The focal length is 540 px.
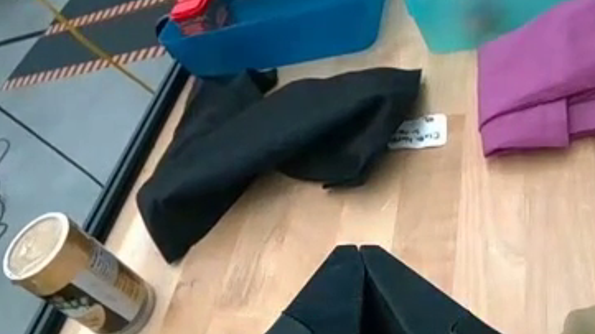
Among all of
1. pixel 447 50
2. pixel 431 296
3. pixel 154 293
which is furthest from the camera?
pixel 447 50

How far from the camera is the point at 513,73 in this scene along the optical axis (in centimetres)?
42.0

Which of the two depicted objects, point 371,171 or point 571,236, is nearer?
point 571,236

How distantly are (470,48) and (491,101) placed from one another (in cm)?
10.2

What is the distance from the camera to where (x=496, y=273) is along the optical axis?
13.85 inches

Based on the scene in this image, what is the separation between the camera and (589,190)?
14.30 inches

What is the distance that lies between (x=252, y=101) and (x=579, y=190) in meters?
0.315

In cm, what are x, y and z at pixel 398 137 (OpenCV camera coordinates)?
(8.8, -2.5, 46.6)

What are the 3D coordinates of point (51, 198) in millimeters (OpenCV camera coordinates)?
(-1034, 133, 2253)

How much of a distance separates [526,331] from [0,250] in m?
2.296

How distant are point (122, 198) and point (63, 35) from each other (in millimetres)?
3210

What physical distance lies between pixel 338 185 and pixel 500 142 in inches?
5.21

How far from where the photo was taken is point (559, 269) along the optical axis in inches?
13.24

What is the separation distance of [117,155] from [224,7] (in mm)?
1736

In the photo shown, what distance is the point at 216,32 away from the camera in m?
0.592

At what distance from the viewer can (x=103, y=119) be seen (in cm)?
250.7

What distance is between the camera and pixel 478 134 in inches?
17.08

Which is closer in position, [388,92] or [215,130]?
[388,92]

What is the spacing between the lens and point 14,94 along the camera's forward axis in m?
3.121

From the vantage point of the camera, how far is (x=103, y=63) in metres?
2.886

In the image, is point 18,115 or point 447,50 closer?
point 447,50

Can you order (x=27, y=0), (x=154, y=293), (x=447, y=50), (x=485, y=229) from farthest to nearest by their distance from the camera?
(x=27, y=0), (x=447, y=50), (x=154, y=293), (x=485, y=229)

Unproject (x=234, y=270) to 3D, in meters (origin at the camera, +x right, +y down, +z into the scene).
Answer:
(-0.053, 0.088, 0.448)
